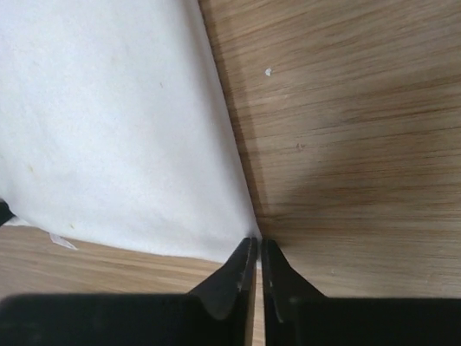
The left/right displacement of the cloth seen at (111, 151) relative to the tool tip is 0.07 m to the left.
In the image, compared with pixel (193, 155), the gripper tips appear lower.
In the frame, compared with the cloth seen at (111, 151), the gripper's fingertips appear lower.
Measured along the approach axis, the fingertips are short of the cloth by 0.05 m.
